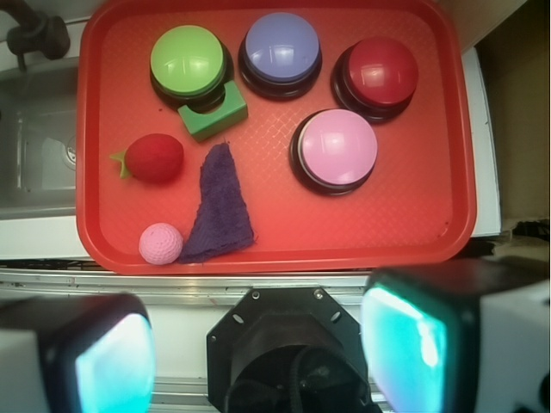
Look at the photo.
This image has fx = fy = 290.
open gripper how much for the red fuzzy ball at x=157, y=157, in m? Best guess: 0.057 metres.
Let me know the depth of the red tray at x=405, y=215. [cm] About 29.0 centimetres.
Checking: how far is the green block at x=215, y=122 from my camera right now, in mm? Depth: 272 millimetres.
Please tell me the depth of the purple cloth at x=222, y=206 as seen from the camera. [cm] It's roughly 27.9 centimetres from the lens.
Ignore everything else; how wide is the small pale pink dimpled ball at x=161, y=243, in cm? My estimate is 3.9 centimetres.
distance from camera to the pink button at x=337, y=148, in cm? Its depth is about 25.7 centimetres.
